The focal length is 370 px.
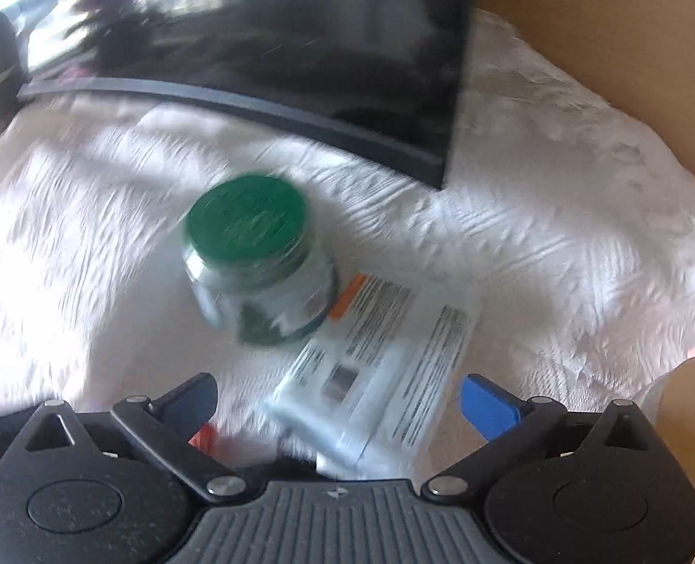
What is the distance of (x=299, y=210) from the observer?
6.79 inches

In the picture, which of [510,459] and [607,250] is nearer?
[510,459]

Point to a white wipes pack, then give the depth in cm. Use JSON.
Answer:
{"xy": [377, 374], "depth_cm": 18.3}

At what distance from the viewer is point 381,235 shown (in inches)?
9.16

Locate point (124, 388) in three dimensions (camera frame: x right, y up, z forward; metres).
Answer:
(-0.141, -0.067, 0.201)

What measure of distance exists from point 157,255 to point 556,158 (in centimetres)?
25.5

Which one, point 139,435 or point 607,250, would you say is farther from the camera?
point 607,250

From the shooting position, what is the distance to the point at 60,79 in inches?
12.18

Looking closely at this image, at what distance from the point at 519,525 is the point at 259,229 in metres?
0.153

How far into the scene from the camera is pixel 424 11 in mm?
113

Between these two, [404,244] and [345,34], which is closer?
[345,34]

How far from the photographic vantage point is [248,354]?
0.211 m

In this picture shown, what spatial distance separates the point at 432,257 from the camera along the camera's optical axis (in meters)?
0.229

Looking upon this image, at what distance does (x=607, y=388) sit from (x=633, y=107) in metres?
0.188

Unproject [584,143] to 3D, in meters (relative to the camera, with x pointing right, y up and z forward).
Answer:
(0.143, 0.085, 0.182)

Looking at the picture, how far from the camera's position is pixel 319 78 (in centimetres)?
16.1

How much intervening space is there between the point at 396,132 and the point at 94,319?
0.204 meters

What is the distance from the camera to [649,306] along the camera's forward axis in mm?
190
